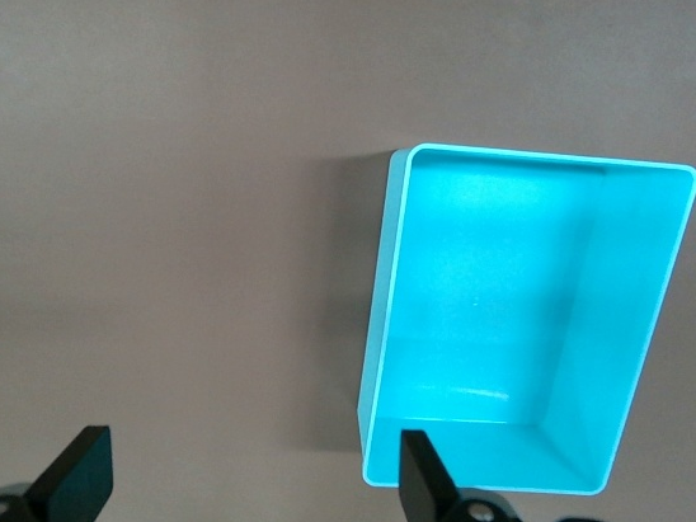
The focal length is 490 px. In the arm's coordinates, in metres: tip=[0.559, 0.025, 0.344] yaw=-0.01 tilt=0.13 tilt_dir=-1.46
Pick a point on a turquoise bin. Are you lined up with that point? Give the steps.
Turquoise bin: at (525, 264)
Spot straight below the gripper: (272, 235)
Offset right in the picture ≈ 0.265 m
Offset up in the picture ≈ -0.035 m
Picture right, in the arm's axes = (cos(yaw), sin(yaw)) = (cos(-0.01), sin(-0.01)) = (1.000, -0.010)
Picture up, in the arm's axes = (-sin(yaw), cos(yaw)) = (0.010, 1.000)
Move = offset right × picture right + offset up × picture up = 0.265 × (1.000, -0.010) + (-0.035) × (0.010, 1.000) = (0.265, -0.038) m
Target = tip + move = (0.559, 0.025) + (0.265, -0.038) = (0.824, -0.013) m
Length of the move = √(0.265² + (-0.038)²) = 0.268 m
Lined up (within 0.02 m)? 0.268 ≥ 0.02, so no
